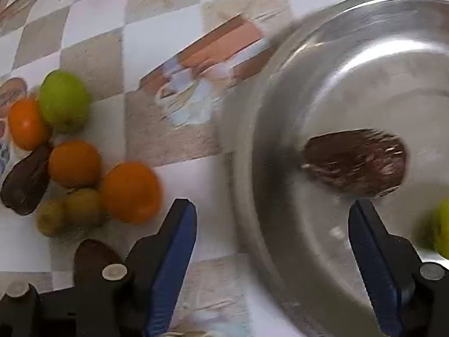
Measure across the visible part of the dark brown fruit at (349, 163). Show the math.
Physical size ≈ 5.6 cm
Edge pixels: (301, 163), (407, 163)
Apparent size = 407 - 301 = 106 px
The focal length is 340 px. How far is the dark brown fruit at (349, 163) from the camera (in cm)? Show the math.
Distance = focal length × physical size / apparent size = 340 × 5.6 / 106 = 18.0 cm
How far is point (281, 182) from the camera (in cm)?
18.4
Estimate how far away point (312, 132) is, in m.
0.202
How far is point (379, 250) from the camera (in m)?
0.081
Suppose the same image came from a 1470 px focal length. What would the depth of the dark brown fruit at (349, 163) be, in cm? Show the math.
Distance = focal length × physical size / apparent size = 1470 × 5.6 / 106 = 77.7 cm
